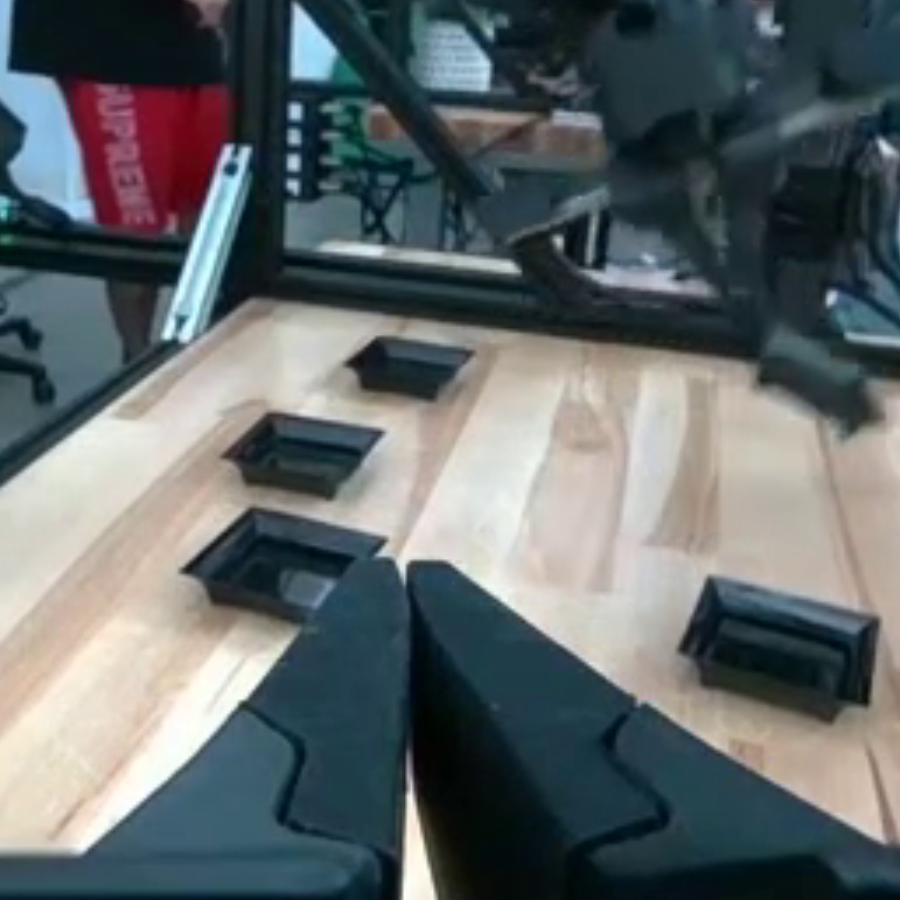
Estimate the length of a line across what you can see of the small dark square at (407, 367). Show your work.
Actual span ≈ 6.2 cm
Edges: (352, 360), (452, 374)
Apparent span = sqrt((452 - 352)^2 + (374 - 360)^2) = 101 px
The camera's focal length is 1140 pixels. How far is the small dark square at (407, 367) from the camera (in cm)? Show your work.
Distance = focal length * actual span / apparent span = 1140 * 6.2 / 101 = 70.0 cm
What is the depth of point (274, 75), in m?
0.771
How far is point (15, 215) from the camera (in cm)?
93.8
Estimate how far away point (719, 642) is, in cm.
40.8
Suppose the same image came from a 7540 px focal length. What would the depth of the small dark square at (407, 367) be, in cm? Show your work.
Distance = focal length * actual span / apparent span = 7540 * 6.2 / 101 = 462.9 cm
